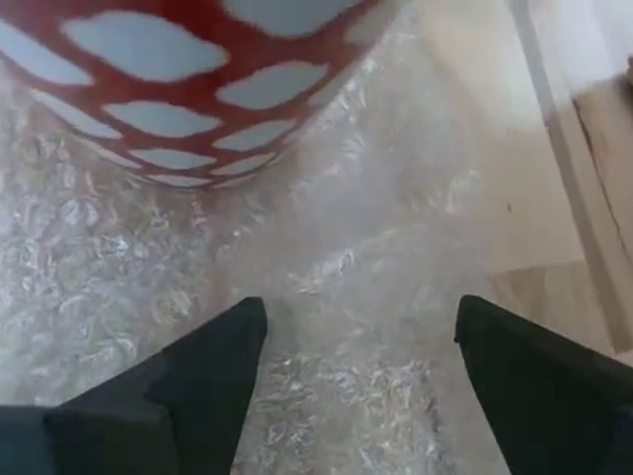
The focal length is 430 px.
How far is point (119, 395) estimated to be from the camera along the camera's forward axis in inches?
2.31

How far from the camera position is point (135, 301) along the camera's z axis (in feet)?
0.34

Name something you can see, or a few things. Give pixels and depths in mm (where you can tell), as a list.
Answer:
- wrap (343, 251): 123 mm
- mug (173, 66)

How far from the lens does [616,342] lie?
0.14 metres

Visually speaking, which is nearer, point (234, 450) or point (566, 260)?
point (234, 450)

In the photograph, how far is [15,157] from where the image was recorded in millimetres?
107

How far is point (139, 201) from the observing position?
0.368 feet

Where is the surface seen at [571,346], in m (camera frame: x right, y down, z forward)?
(0.046, 0.020, 0.076)

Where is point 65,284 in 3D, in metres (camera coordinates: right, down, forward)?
(-0.060, 0.011, 0.102)

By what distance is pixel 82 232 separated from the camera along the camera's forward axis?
4.18 inches

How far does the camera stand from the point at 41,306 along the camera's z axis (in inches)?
3.90

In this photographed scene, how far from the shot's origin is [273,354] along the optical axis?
10.9cm

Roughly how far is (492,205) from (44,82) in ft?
0.42

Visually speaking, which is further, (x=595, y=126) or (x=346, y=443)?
(x=595, y=126)

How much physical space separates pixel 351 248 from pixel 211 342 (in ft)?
0.19

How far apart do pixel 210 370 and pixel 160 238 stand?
0.05m

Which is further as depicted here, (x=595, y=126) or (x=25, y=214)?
(x=595, y=126)

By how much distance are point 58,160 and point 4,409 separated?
0.304 feet
